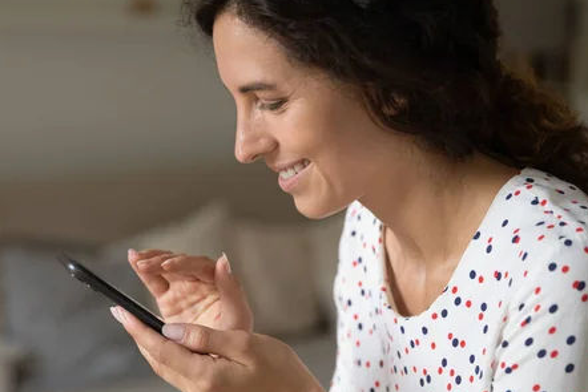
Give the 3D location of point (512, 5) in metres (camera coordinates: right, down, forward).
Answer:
(0.83, -0.73, 4.45)

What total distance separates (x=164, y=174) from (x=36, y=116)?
0.42 metres

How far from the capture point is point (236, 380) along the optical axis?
1.00 meters

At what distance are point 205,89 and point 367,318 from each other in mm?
2380

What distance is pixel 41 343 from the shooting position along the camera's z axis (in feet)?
9.10

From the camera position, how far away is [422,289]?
3.85 feet

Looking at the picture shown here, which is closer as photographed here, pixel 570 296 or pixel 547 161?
pixel 570 296

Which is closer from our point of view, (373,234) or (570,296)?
(570,296)

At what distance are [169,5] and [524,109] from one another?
95.2 inches

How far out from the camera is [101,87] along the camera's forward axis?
10.7 feet

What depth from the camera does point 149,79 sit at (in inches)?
134

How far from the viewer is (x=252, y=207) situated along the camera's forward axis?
361 centimetres

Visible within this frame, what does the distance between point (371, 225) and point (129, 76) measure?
2169 millimetres

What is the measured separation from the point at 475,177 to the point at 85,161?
7.54 feet

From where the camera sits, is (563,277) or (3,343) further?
(3,343)

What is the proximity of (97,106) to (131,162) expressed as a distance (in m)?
0.21

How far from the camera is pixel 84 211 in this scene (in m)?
3.10

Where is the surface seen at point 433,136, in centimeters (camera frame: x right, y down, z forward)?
(13, -5, 106)

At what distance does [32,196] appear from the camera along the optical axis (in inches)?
118

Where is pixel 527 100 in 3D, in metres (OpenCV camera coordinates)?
(0.23, -0.09, 1.14)

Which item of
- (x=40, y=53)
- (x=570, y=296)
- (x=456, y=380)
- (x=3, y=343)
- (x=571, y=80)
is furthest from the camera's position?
(x=571, y=80)

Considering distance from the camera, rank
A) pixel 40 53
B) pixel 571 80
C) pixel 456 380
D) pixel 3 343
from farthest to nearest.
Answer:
1. pixel 571 80
2. pixel 40 53
3. pixel 3 343
4. pixel 456 380

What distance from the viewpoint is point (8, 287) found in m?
2.79
